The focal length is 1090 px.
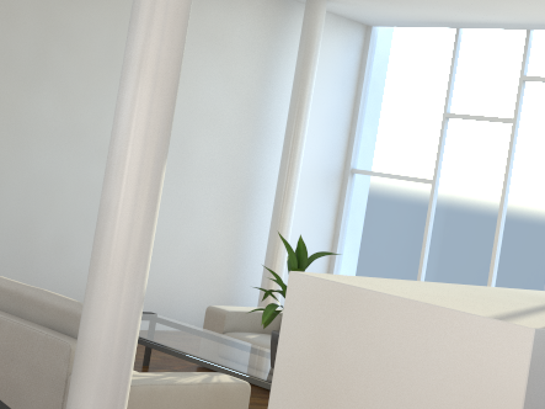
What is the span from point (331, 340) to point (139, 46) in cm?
99

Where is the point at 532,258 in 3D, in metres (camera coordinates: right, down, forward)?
(1.71, 0.35, 7.56)

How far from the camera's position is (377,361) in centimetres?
296

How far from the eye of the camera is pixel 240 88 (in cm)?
751

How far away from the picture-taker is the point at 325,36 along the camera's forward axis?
26.7ft

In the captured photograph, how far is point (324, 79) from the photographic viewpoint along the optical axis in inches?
323

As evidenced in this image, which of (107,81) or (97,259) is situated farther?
(107,81)

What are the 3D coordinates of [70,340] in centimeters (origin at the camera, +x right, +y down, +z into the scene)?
(-68, 46, 368)

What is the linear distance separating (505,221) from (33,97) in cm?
340

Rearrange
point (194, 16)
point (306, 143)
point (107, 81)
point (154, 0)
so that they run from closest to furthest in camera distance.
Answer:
point (154, 0) < point (107, 81) < point (194, 16) < point (306, 143)

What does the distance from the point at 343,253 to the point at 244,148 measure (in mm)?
1392

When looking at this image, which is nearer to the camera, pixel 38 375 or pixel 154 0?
pixel 154 0

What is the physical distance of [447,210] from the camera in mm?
7991

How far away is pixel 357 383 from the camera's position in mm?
2991

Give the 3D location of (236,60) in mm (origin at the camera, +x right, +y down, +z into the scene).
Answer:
(-243, -981, 7448)

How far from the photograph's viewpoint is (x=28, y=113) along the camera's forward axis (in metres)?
6.18

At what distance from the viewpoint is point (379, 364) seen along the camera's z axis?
2954 mm

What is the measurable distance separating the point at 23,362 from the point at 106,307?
1.31m

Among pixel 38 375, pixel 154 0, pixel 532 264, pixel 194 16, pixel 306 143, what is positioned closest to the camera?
pixel 154 0

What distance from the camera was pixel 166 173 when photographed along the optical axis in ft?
23.3

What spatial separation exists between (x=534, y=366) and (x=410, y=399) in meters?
0.34

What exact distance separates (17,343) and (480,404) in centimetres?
177

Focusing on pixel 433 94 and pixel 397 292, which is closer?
pixel 397 292
